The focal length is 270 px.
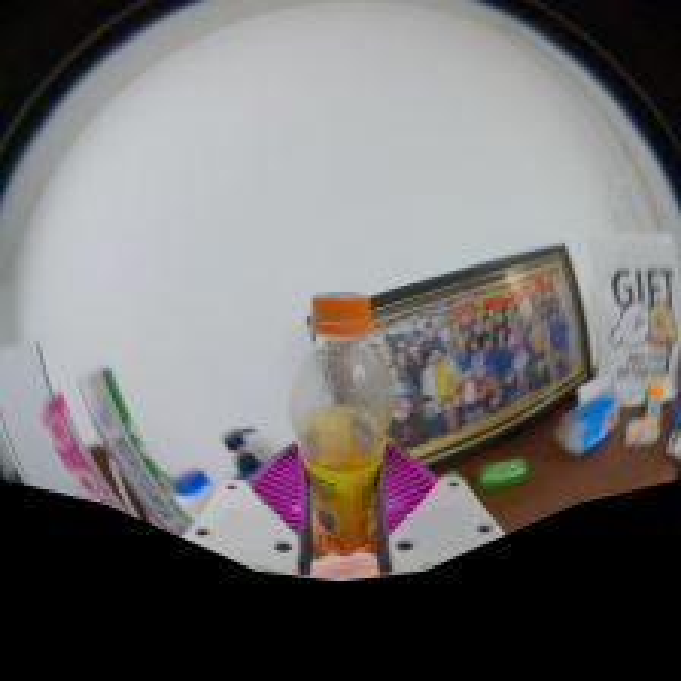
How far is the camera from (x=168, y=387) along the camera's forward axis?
0.533 meters

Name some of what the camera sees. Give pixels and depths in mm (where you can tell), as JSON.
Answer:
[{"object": "bottle", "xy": [342, 427]}, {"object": "white card", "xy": [642, 314]}, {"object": "green-and-pink packet", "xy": [117, 451]}, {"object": "wide pale wall", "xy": [275, 183], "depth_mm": 474}]

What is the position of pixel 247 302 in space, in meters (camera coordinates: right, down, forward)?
(-0.189, -0.073, 0.507)

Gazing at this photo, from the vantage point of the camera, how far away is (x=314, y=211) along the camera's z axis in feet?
1.589

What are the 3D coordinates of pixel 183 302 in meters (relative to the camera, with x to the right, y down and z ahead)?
(-0.347, -0.080, 0.505)

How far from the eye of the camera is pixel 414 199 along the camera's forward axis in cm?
48.1

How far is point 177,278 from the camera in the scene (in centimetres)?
49.7

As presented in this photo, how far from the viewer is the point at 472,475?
15.76 inches

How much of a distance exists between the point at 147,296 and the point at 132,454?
0.401m

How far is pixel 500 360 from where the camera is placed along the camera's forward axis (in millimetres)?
452

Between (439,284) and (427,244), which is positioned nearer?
(439,284)

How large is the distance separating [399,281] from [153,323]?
56.4 centimetres

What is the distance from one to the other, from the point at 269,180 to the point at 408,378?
19.21 inches

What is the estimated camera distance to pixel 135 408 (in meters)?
0.541

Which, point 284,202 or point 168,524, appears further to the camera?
point 284,202

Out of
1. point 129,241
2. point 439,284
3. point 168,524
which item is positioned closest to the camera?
point 168,524

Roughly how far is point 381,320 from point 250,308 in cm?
25.7

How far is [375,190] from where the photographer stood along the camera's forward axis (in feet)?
1.570
